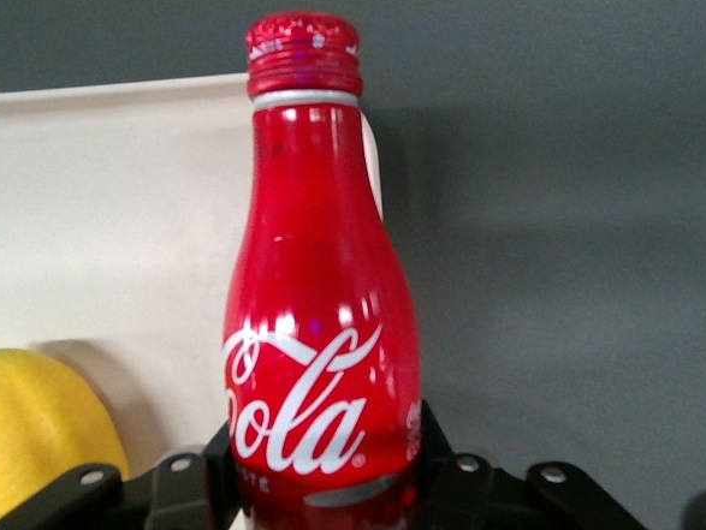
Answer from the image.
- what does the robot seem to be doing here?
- it looks like it's picking up or placing a red coke bottle near a white tray.
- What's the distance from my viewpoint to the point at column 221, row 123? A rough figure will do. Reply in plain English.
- In this image, the depth of the point at column 221, row 123 is roughly 19 centimeters.
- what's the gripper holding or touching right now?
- a red coca-cola bottle
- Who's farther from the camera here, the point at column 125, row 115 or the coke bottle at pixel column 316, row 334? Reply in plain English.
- From the camera's viewpoint, the farther of the point at column 125, row 115 and the coke bottle at pixel column 316, row 334 is the point at column 125, row 115.
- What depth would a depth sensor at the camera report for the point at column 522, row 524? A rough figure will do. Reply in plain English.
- The estimated depth of the point at column 522, row 524 from the camera is 9 centimeters.
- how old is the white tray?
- i can't tell how old the tray is from a photo.
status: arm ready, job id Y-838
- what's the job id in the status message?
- Y-838
